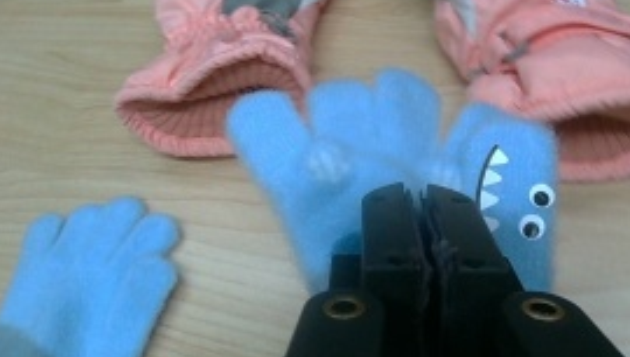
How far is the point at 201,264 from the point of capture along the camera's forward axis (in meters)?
0.235

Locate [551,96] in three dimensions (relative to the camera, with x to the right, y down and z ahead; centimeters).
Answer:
(9.5, -3.3, 19.7)

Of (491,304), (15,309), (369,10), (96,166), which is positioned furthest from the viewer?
(369,10)

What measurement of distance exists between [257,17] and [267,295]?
145 mm

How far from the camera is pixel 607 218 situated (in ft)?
0.687

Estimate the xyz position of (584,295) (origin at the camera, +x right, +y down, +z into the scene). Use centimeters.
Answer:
(10.8, 4.7, 19.2)

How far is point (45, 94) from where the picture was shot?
33.1 cm

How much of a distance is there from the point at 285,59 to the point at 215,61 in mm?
31

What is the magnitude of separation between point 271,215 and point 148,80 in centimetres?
8.6

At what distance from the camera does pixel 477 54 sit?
0.245m

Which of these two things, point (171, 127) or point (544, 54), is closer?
point (544, 54)

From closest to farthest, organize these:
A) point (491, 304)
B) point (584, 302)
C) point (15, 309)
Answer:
point (491, 304) → point (584, 302) → point (15, 309)

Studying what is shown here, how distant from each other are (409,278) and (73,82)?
0.314m

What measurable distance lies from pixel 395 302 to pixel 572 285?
0.152 meters

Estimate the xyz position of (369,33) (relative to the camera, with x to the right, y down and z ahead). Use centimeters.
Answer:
(3.4, -8.7, 31.1)

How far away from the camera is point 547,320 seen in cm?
6.5

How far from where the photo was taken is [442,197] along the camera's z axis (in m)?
0.104

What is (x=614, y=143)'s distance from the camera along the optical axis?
0.215m

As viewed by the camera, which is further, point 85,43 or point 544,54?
point 85,43

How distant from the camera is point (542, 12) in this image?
22.7 centimetres

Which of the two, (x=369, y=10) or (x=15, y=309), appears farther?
(x=369, y=10)

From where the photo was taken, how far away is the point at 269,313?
0.214 m

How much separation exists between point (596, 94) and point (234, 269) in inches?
6.59
